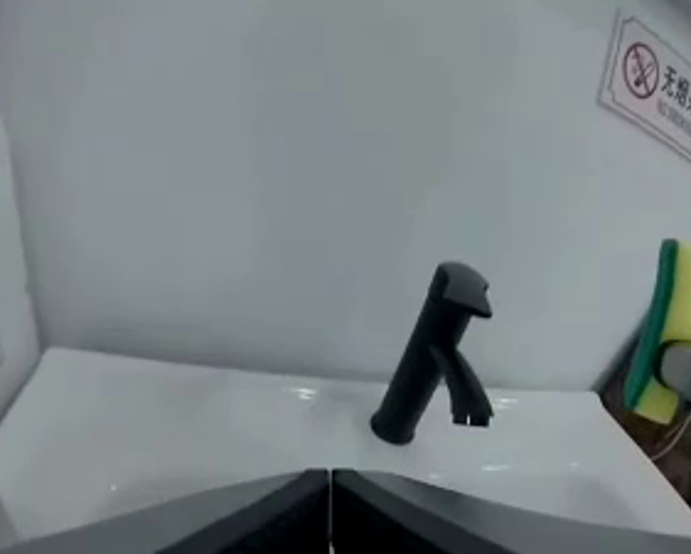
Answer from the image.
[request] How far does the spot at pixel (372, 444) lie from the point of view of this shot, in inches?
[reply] About 13.3 inches.
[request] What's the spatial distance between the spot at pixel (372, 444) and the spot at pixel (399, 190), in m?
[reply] About 0.245 meters.
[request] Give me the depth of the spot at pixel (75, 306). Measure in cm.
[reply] About 32.6 centimeters.
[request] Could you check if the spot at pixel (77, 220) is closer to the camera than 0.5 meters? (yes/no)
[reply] Yes.
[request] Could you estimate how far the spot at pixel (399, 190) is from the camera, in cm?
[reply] About 35.2 centimeters.
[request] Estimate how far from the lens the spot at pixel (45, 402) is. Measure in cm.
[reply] About 25.8 centimeters.
